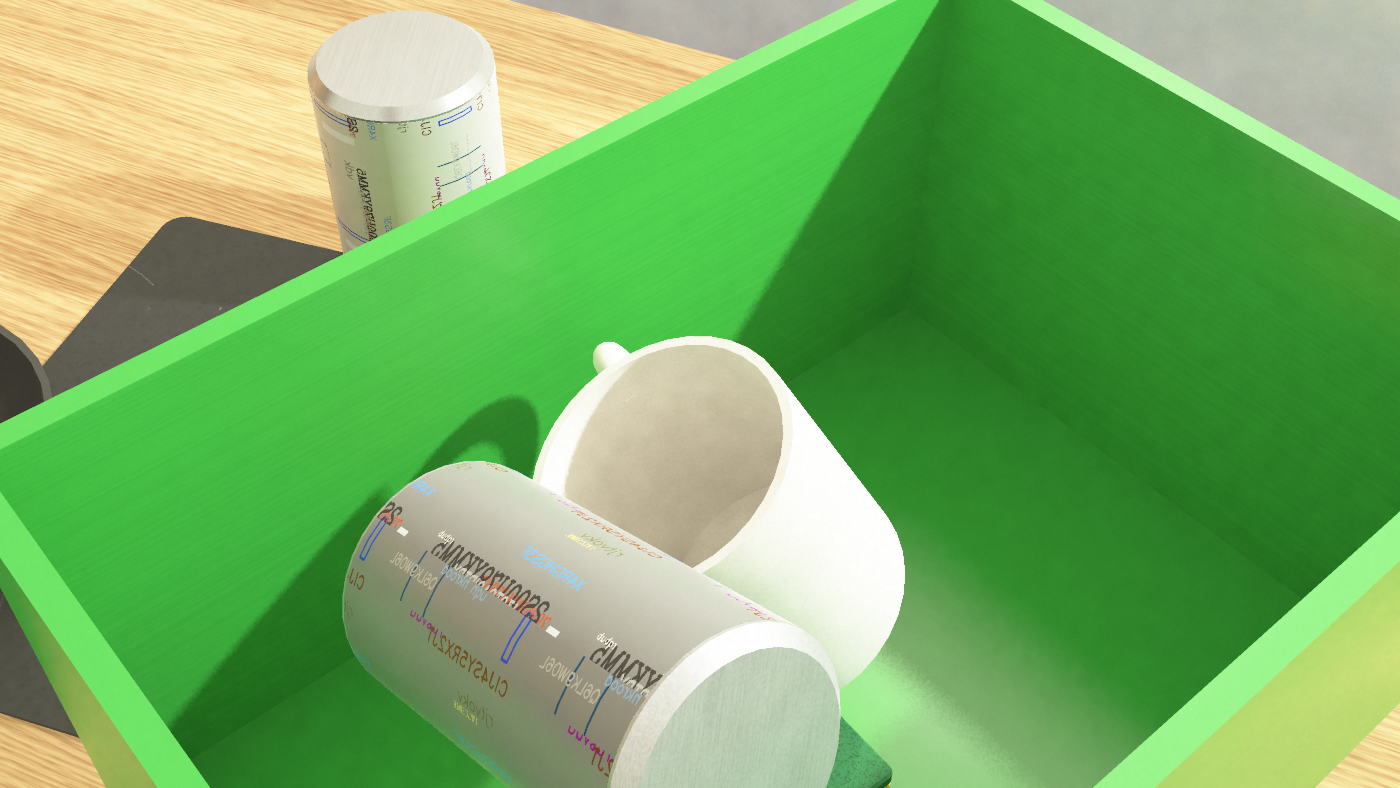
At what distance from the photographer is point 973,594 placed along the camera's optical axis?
0.58 m

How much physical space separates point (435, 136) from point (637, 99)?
201mm

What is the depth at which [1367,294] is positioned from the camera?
489 millimetres

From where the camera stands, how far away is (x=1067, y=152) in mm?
561

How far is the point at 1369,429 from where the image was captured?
0.51 meters

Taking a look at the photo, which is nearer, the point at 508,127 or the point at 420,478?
the point at 420,478

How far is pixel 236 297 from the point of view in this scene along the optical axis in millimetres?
683

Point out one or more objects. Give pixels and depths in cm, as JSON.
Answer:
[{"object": "can", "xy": [404, 118], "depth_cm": 59.7}]

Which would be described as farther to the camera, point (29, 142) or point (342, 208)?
point (29, 142)

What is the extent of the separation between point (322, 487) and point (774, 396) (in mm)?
146

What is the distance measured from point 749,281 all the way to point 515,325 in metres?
0.11

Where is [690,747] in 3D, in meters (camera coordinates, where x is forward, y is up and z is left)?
(0.320, -0.073, 0.002)

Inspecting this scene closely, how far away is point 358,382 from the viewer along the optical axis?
0.47 m

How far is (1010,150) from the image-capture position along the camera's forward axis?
583 millimetres

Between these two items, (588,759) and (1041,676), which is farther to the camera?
(1041,676)

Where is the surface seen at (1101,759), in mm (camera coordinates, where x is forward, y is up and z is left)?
(529, -124, -136)

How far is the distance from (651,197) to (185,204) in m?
0.31

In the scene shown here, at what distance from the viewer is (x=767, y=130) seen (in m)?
0.54
